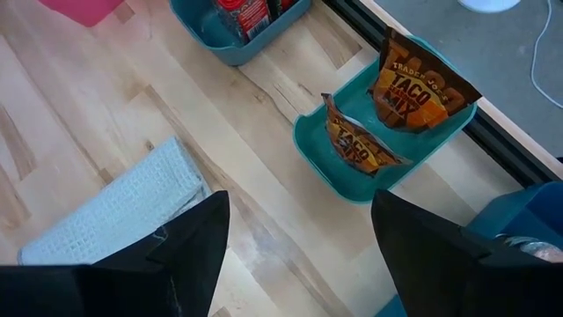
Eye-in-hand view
The lateral move that lines the hand up with the brown packet near (420, 92) is 0.104 m right.
Right now, the small teal tray near (196, 13) is 0.321 m from the gripper tips.
The remaining forward travel before the fingers are even with the brown packet near (420, 92) is 0.140 m.
